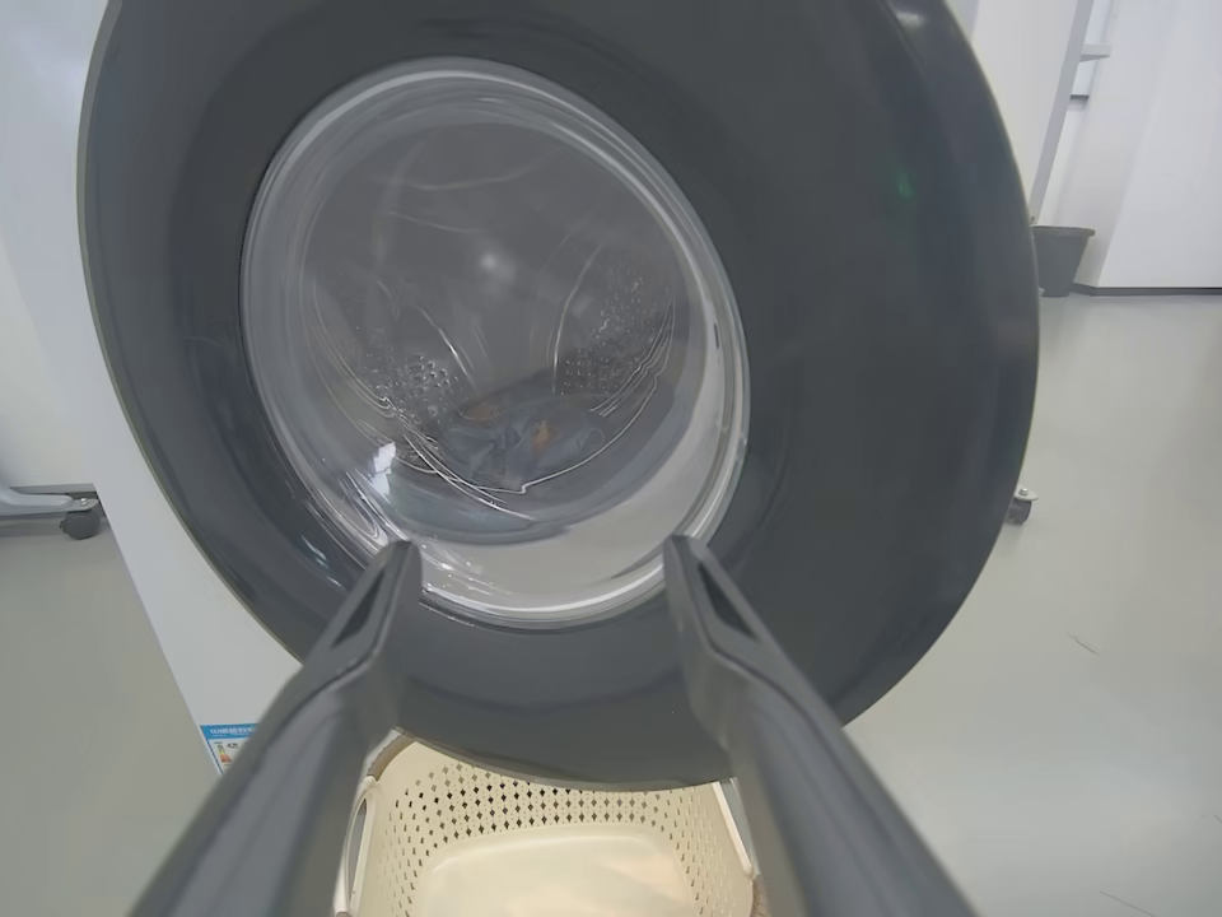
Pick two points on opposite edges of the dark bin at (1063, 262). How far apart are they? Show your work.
Physical size ~ 26.4 cm
Opposite edges: (1063, 227), (1063, 296)
Size in pixels = 296 - 227 = 69 px
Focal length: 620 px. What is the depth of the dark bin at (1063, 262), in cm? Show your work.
Depth = focal length * physical size / size in pixels = 620 * 26.4 / 69 = 237.2 cm
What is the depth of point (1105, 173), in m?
2.19
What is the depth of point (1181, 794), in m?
0.69
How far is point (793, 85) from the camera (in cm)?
18.7
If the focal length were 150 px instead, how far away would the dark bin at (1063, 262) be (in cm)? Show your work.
Depth = focal length * physical size / size in pixels = 150 * 26.4 / 69 = 57.4 cm
